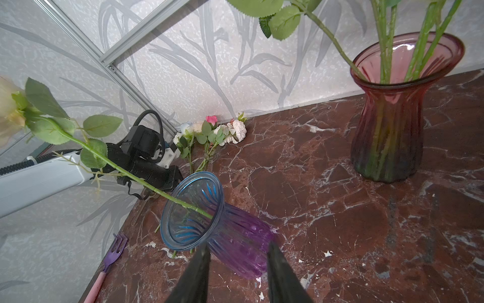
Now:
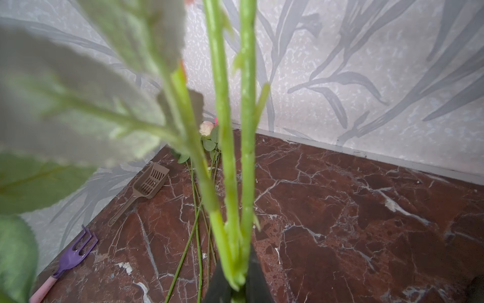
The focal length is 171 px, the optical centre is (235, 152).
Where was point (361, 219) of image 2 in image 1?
[295, 145]
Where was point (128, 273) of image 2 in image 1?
[154, 246]
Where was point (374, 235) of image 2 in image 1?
[304, 151]
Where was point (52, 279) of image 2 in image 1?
[102, 273]
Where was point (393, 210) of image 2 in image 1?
[315, 131]
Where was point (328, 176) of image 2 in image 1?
[274, 129]
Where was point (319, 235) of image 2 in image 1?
[271, 167]
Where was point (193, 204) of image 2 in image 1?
hidden
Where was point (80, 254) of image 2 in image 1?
[117, 252]
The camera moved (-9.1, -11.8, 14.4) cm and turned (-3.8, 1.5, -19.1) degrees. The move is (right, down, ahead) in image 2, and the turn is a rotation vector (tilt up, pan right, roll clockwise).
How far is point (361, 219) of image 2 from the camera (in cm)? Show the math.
In image 1: (295, 145)
Lens distortion: small
Corrected for the turn = (295, 145) rotated by (3.8, -1.5, 19.1) degrees = (291, 153)
Parallax in x = 291 - 361 = -70 px
Pixels from centre = 291 - 235 = 56 px
Depth = (focal length · move right - pixels from centre · move ahead) / parallax = (171 · (-9.1) - 56 · 14.4) / (-70) = (-1556.1 - 806.4) / (-70) = -2362.5 / (-70) = 33.8 cm
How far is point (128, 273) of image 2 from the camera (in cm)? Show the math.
In image 1: (154, 246)
Lens distortion: small, but non-square pixels can throw off triangulation
Estimated depth ≈ 38.2 cm
